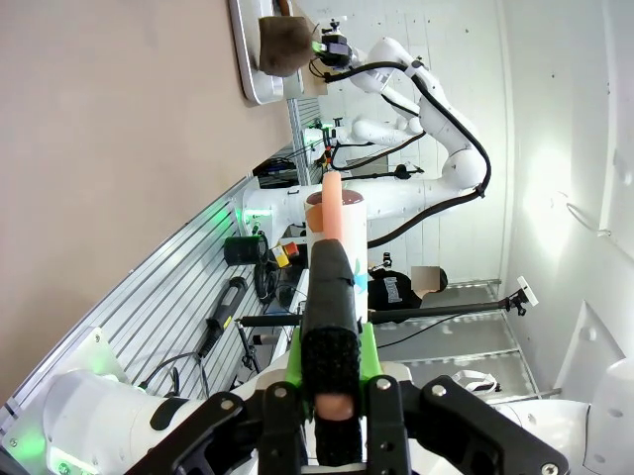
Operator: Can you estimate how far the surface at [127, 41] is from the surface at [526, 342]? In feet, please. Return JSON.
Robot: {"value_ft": 13.6}
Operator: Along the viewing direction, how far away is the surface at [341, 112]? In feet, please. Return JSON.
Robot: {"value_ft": 11.9}
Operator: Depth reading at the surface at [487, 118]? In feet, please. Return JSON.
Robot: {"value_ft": 11.7}
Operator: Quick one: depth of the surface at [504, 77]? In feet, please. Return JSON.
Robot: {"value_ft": 10.8}
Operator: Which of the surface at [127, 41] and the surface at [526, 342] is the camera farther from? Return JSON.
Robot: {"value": "surface at [526, 342]"}
